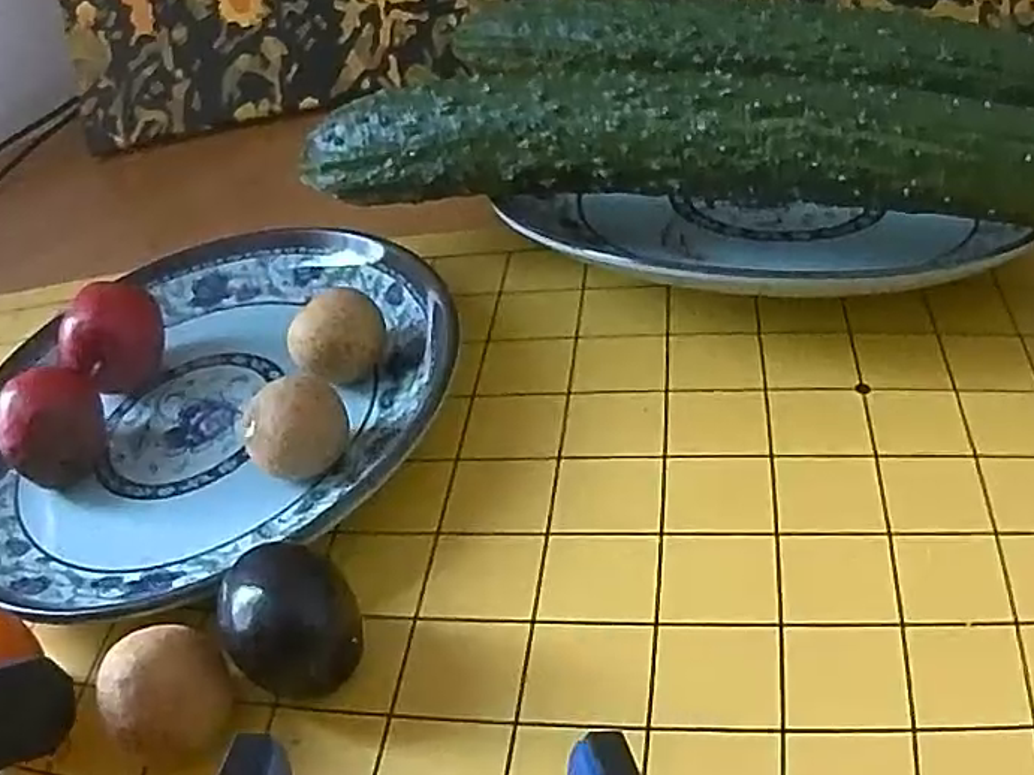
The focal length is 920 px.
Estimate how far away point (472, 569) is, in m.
0.188
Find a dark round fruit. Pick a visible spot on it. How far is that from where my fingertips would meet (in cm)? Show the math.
Where the fingertips would meet: at (444, 769), depth: about 12.9 cm
Dark round fruit: at (286, 614), depth: about 15.7 cm
Forward = object depth - fingertip depth = 15.7 - 12.9 = 2.8 cm
Right of the fingertips: about -2.7 cm
Down from the fingertips: about -2.0 cm
Straight-line distance = sqrt(forward^2 + right^2 + down^2) = sqrt(2.8^2 + (-2.7)^2 + (-2.0)^2) = 4.4 cm
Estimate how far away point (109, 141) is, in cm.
42.9
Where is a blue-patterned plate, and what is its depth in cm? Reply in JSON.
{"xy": [145, 533], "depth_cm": 21.1}
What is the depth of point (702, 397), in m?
0.208
